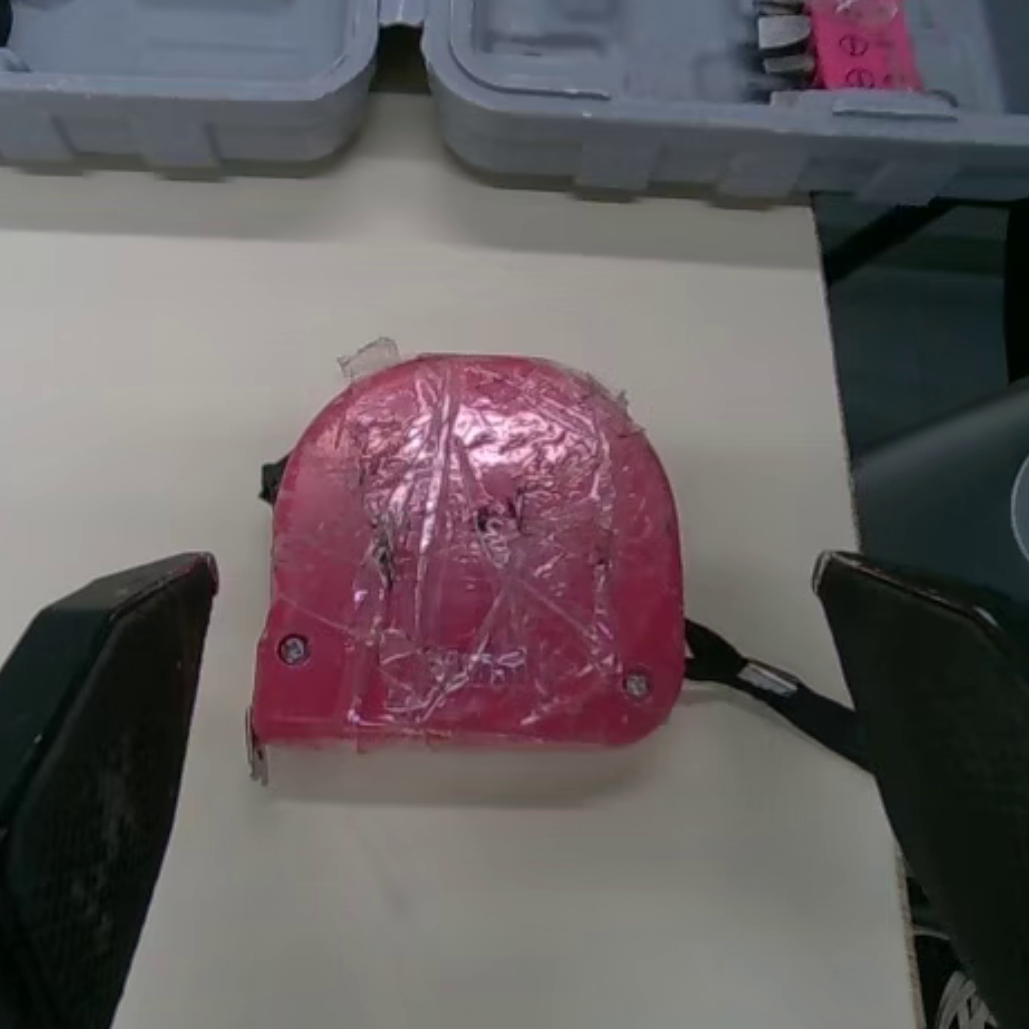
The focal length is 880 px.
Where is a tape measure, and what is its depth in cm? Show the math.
Location: (474, 550)
Edge pixels: (273, 552), (677, 552)
Apparent size = 677 − 273 = 404 px
True size ≈ 5.6 cm
Depth = focal length × true size / apparent size = 880 × 5.6 / 404 = 12.2 cm
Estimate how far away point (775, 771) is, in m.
0.13
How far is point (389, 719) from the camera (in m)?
0.11
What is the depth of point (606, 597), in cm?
12.0
